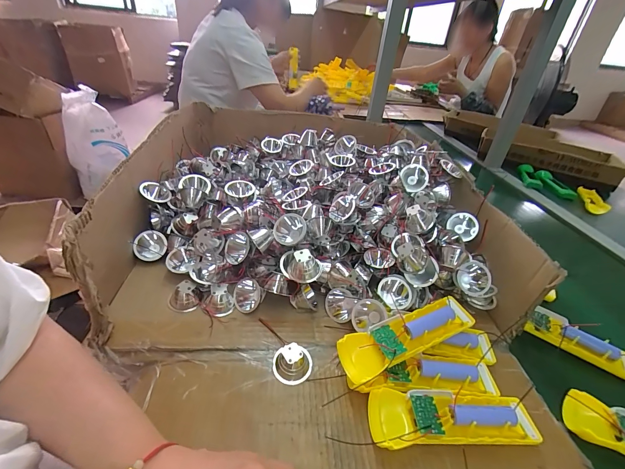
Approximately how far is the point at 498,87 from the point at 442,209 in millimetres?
1072

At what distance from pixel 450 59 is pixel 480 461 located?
4.472 ft

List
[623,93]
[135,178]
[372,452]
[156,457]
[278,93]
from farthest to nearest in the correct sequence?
[623,93], [278,93], [135,178], [372,452], [156,457]

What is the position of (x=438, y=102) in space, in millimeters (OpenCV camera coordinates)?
(525, -553, 1265)

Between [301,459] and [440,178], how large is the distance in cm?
41.3

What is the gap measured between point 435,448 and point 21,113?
1.421 m

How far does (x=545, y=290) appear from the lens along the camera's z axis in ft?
1.084

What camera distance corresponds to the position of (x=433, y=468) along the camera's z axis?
271 mm

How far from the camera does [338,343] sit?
322mm

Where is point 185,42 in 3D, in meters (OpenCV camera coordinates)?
(-0.679, -1.027, 1.617)

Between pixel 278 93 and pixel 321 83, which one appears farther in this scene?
pixel 321 83

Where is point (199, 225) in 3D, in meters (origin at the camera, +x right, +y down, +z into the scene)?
(-0.155, -0.012, 0.418)

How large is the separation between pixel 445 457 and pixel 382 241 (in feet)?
0.845

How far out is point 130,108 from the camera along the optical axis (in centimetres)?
215.1

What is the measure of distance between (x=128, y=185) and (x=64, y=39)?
1782 millimetres

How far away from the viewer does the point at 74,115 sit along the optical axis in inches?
41.97

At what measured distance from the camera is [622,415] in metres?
0.299

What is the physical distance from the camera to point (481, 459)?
277 mm

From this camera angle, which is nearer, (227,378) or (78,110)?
(227,378)

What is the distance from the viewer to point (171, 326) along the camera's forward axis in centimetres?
35.2

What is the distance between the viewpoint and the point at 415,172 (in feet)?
1.499

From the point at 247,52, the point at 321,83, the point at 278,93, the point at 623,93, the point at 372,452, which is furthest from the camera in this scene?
the point at 623,93

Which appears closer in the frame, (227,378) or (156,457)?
(156,457)
